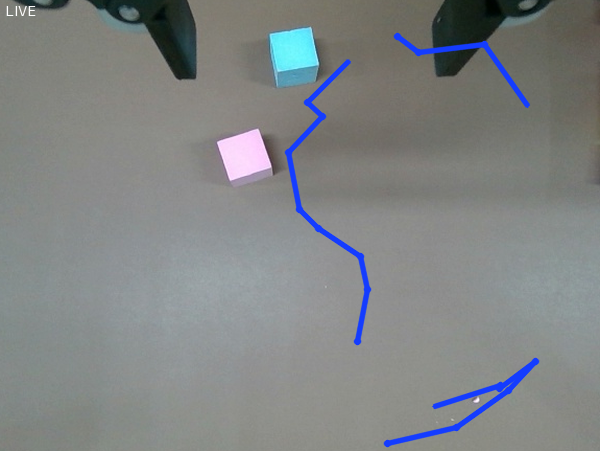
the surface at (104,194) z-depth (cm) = 59.8
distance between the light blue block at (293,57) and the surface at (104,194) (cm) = 34.4
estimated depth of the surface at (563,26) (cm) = 65.1
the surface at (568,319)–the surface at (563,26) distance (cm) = 46.2
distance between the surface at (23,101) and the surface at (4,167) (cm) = 10.4
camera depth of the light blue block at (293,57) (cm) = 56.7
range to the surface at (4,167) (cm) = 59.4
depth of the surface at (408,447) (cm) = 59.5
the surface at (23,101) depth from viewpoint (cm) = 60.2
